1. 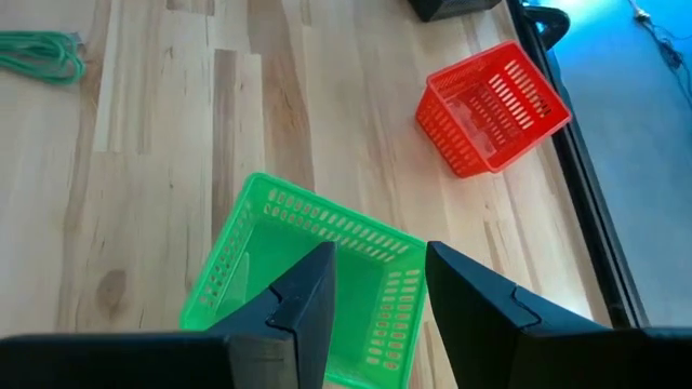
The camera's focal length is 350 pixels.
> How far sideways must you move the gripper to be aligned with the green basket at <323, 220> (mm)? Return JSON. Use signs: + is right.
{"right_mm": -33}
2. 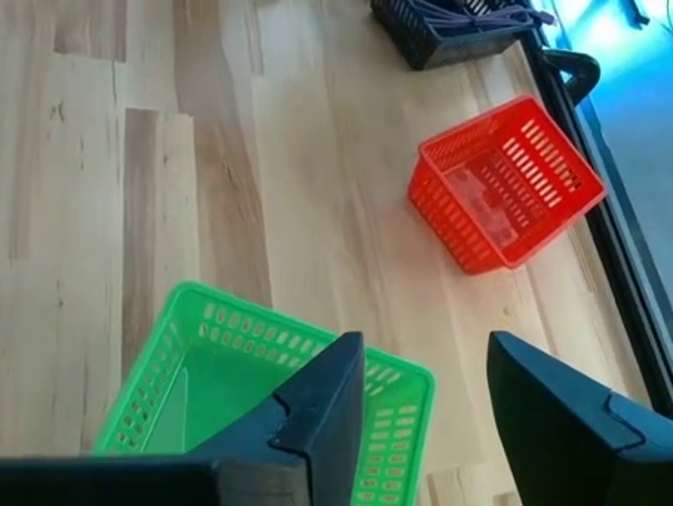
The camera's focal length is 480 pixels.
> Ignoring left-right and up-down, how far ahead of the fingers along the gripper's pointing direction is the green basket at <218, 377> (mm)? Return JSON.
{"result_mm": 145}
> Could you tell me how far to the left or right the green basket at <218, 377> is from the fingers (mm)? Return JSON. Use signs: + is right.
{"right_mm": -109}
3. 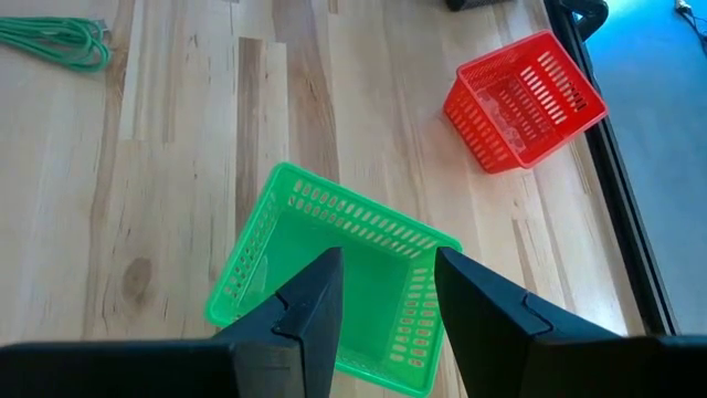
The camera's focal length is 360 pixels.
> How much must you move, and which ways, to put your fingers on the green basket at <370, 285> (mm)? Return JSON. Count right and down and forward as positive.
{"right_mm": -2, "down_mm": 113, "forward_mm": 156}
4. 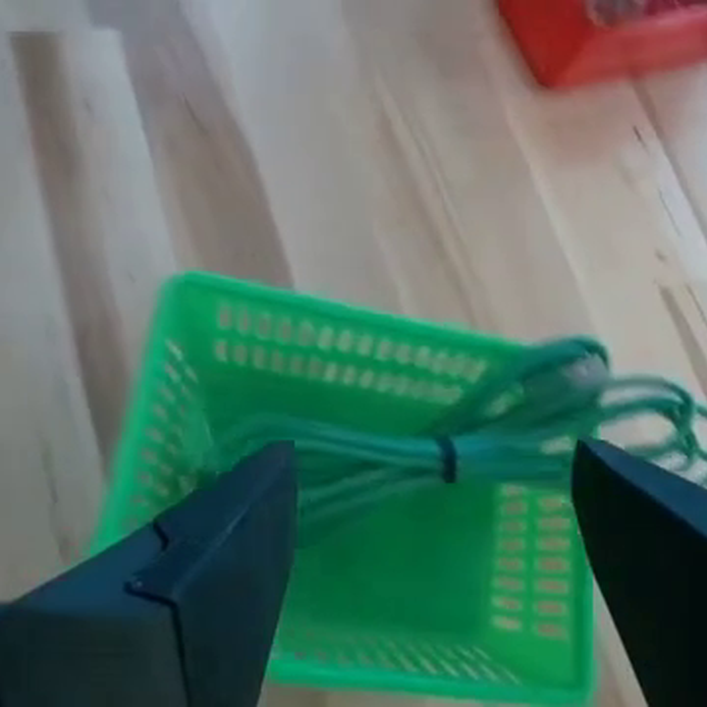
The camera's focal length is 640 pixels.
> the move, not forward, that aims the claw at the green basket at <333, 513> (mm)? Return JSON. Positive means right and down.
{"right_mm": -27, "down_mm": 64}
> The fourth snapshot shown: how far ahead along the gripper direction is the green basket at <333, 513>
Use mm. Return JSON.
{"result_mm": 78}
